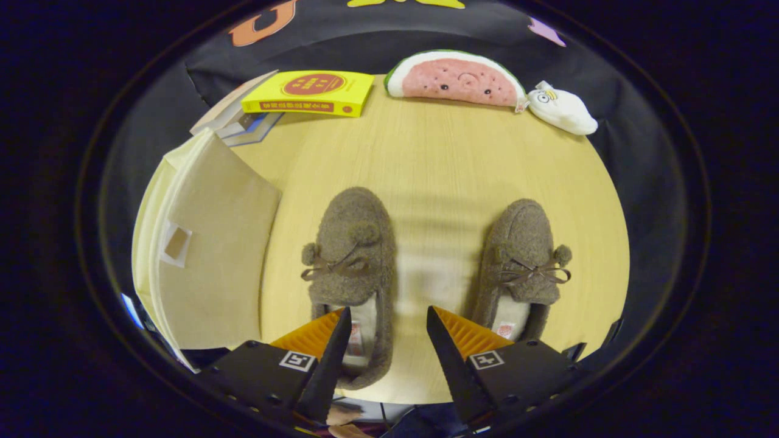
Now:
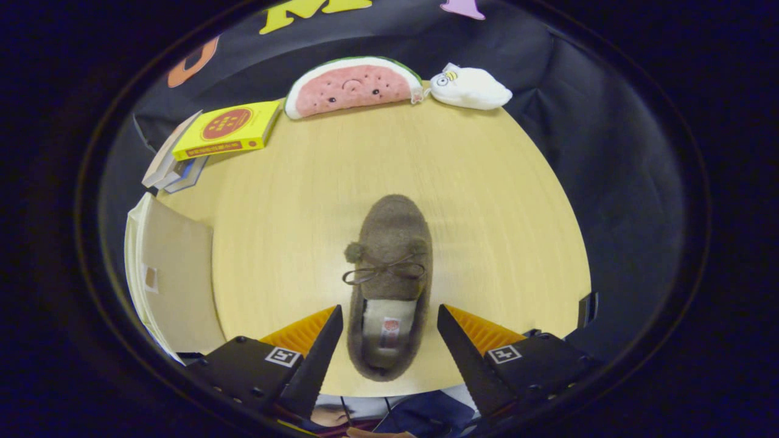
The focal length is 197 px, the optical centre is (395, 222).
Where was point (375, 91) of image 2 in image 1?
[487, 91]
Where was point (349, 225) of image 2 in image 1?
[470, 221]
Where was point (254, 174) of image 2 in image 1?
[347, 142]
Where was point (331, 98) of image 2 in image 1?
[444, 85]
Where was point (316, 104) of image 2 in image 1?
[426, 87]
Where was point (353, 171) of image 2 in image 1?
[472, 165]
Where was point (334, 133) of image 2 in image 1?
[444, 121]
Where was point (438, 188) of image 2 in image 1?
[544, 201]
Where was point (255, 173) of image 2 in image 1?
[349, 141]
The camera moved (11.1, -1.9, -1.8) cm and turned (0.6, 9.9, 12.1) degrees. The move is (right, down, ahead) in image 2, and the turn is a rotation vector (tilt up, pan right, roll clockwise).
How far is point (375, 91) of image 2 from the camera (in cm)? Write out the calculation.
In image 1: (487, 91)
Lens distortion: too large to triangulate
Depth by eye ≈ 31.7 cm
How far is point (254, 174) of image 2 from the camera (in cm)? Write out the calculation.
In image 1: (347, 142)
Lens distortion: too large to triangulate
Depth by eye ≈ 28.8 cm
